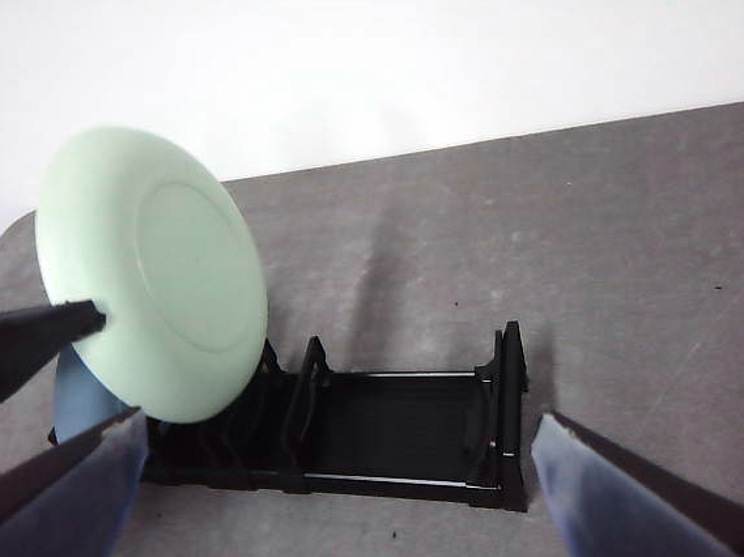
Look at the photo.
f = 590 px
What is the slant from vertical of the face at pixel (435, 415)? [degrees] 89
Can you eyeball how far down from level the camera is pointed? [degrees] 41
